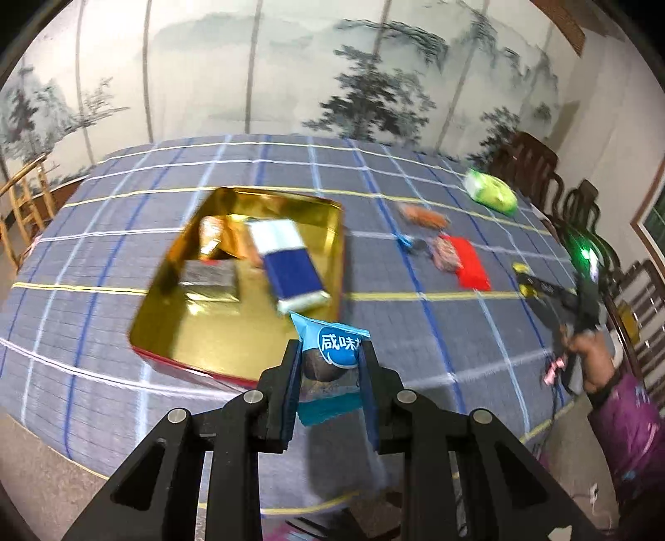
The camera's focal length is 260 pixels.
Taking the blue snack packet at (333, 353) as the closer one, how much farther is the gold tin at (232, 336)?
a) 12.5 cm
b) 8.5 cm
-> a
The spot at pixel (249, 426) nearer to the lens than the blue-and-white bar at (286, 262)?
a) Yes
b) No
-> a
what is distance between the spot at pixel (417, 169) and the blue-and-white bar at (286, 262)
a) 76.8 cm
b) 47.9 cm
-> b
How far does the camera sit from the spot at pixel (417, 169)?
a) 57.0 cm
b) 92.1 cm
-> a
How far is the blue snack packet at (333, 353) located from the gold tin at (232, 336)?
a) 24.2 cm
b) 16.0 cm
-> b
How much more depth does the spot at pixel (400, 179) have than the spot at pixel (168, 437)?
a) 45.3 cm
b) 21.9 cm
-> a
